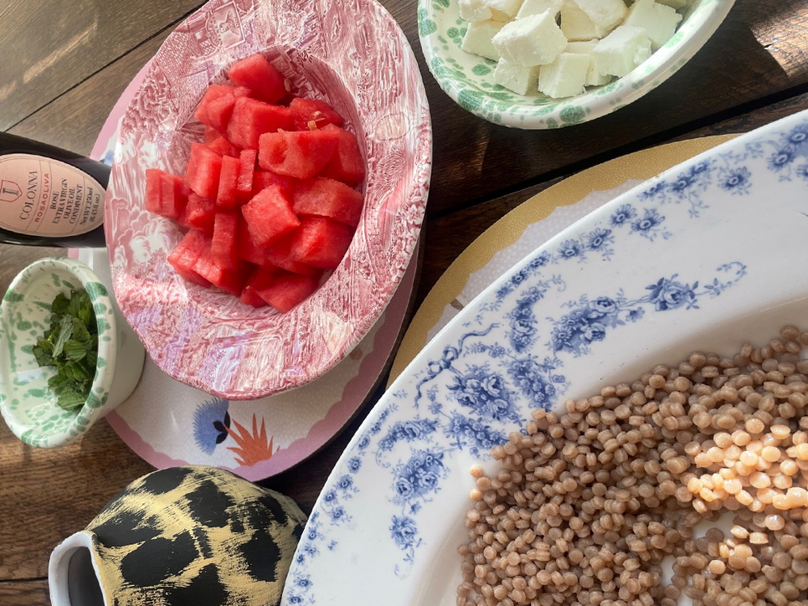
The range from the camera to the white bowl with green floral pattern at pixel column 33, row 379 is 52.2 centimeters.
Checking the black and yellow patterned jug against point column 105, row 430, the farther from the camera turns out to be point column 105, row 430.
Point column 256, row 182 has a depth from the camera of 44.4 centimeters.
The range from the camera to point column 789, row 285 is 33.7 centimeters.
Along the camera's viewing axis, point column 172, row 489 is 40.5 centimeters out.
